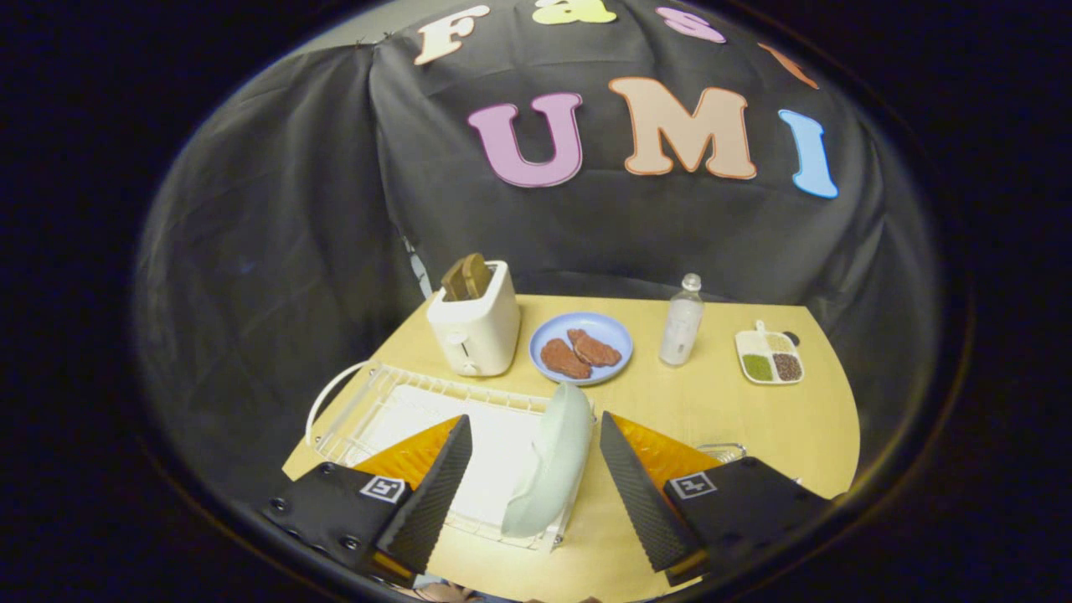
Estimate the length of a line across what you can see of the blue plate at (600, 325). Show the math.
Physical size ~ 20.2 cm
Edge pixels: (528, 349), (632, 349)
Size in the image = 632 - 528 = 104 px
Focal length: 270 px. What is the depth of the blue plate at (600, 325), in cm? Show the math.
Distance = focal length * physical size / size in the image = 270 * 20.2 / 104 = 52.4 cm
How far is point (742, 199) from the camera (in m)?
0.486
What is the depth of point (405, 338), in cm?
62.5
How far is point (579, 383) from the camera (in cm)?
44.0
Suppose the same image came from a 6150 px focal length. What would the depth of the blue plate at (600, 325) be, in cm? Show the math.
Distance = focal length * physical size / size in the image = 6150 * 20.2 / 104 = 1194.5 cm
